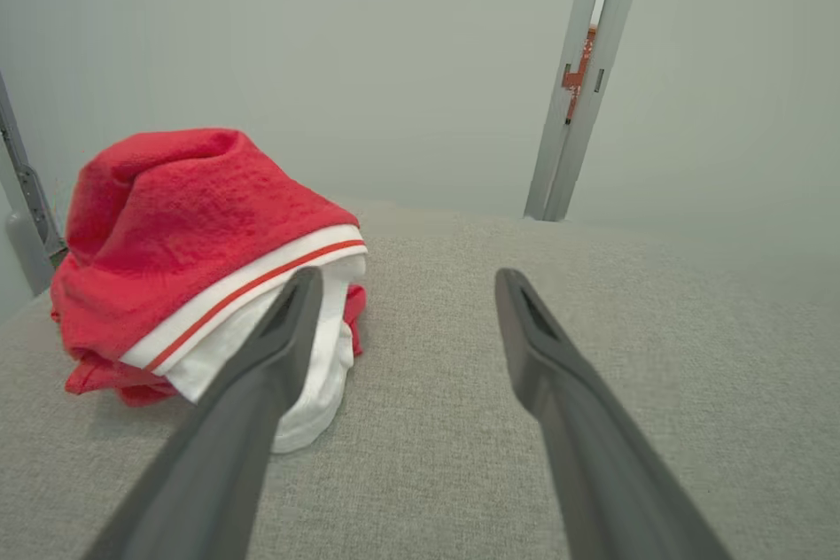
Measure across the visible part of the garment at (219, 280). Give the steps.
Actual size ≈ 16.1 cm
Edges: (66, 235), (356, 321)
Size in pixels = √((356 − 66)² + (321 − 235)²) = 302 px
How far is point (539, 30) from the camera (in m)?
0.642
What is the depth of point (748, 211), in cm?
74.2
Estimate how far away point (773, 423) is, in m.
0.243
